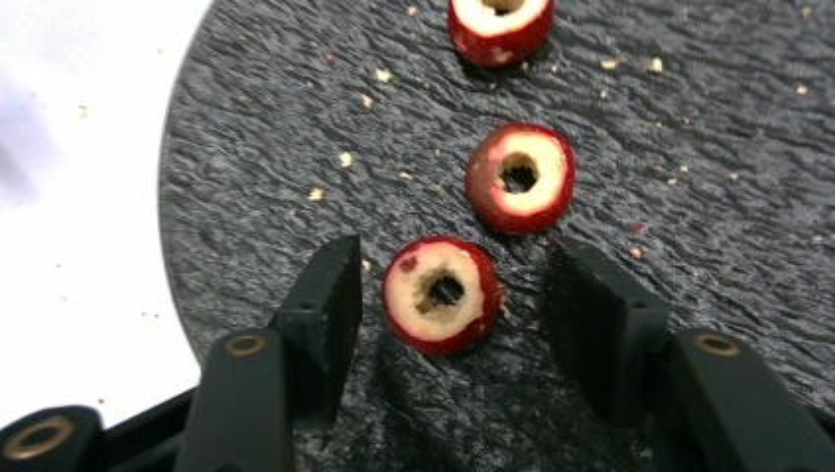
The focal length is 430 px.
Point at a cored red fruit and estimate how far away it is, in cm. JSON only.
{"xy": [442, 286], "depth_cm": 11.4}
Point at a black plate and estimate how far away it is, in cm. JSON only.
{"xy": [704, 140], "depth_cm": 11.5}
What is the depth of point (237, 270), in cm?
13.1
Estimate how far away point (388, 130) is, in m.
0.135
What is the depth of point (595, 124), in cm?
12.3
